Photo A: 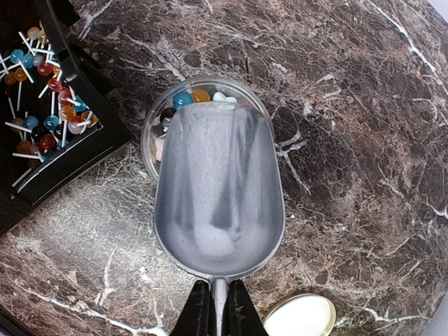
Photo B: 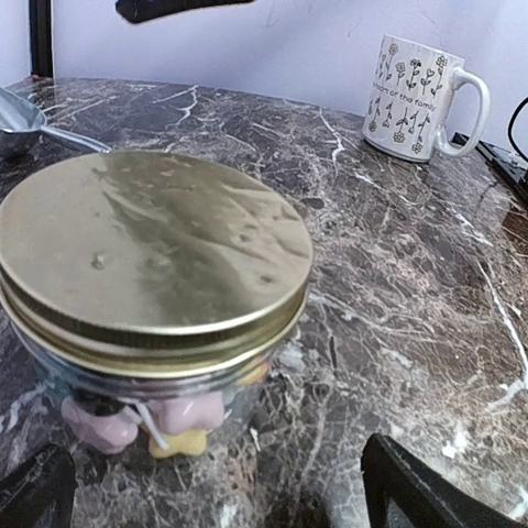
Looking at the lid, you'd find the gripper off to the right in this shot.
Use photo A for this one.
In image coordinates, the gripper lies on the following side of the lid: left.
